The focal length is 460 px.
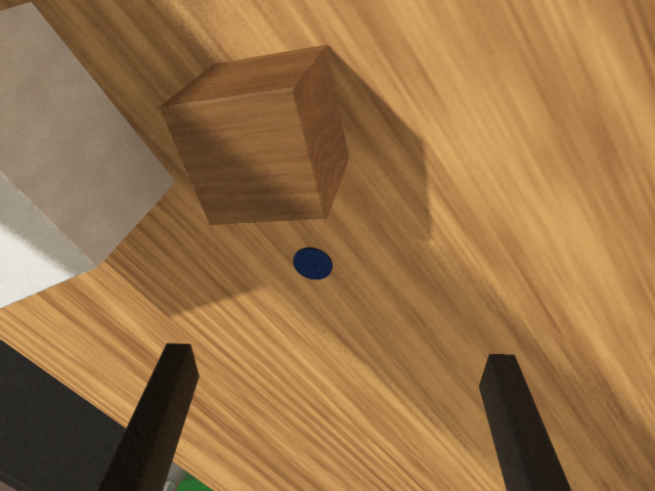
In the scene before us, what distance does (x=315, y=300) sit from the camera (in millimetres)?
276

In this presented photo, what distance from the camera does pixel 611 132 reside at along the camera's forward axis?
0.182 metres

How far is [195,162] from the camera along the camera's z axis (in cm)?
17.1

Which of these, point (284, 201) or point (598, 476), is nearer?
point (284, 201)

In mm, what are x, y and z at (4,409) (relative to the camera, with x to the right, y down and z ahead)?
(-990, 504, 1420)

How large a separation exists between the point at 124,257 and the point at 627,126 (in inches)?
10.68

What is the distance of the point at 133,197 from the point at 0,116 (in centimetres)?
5.9

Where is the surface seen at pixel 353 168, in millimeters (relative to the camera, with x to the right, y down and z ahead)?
(12, -36, 216)

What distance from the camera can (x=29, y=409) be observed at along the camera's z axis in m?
1.471

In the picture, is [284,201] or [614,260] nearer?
[284,201]

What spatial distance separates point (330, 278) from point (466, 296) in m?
0.075

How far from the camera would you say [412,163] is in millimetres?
208

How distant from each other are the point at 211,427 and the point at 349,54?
335 mm

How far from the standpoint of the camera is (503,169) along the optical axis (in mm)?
201

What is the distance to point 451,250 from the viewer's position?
9.17 inches

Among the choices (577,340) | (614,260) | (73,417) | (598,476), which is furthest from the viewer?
(73,417)

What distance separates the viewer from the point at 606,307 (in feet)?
0.771
